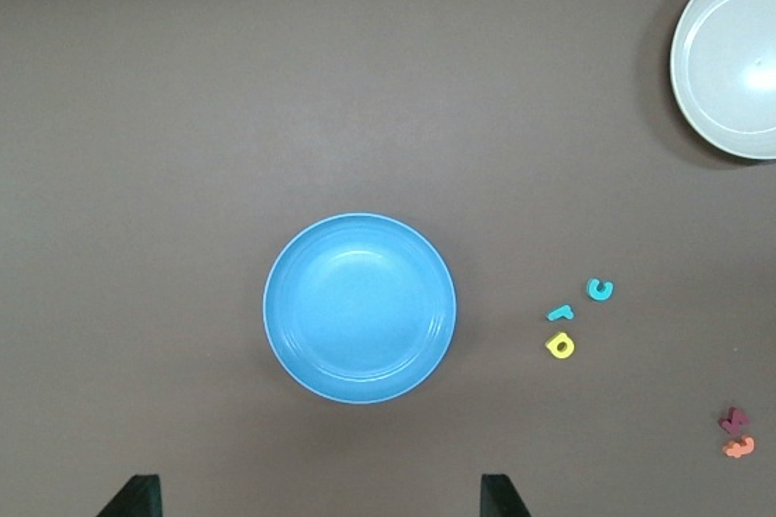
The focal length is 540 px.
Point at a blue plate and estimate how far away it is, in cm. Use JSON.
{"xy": [360, 290], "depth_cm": 56.8}
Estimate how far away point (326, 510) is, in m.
0.601
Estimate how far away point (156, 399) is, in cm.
59.1
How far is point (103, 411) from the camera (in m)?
0.594
